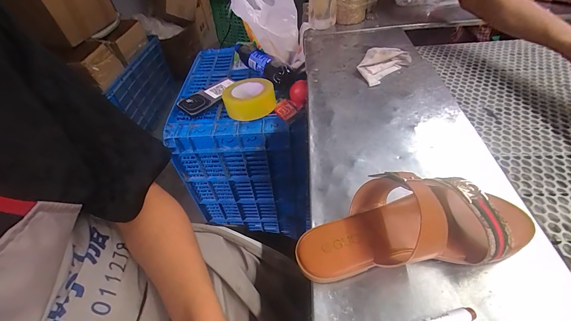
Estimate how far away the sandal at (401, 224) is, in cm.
26.7
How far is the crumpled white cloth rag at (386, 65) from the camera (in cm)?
53.3
